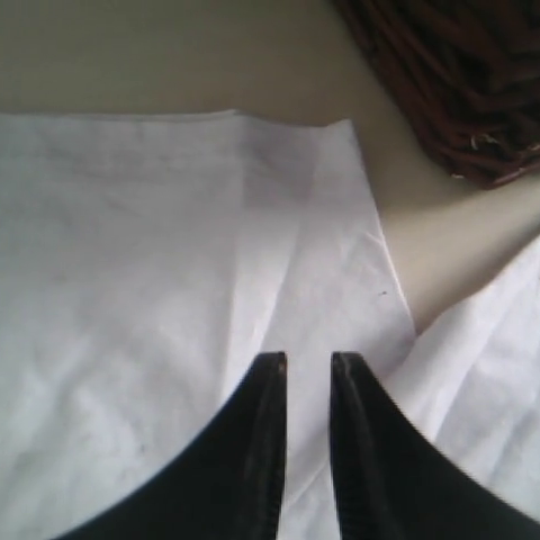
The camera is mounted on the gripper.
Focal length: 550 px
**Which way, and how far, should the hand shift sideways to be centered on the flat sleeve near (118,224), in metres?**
Looks like 0.067 m left.

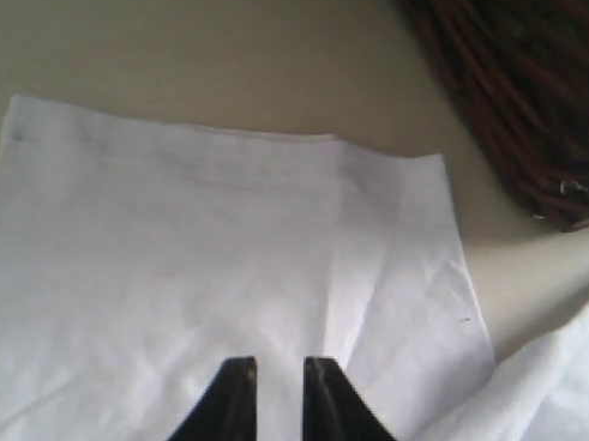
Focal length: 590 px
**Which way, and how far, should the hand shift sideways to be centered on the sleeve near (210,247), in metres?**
Looks like 0.027 m left.

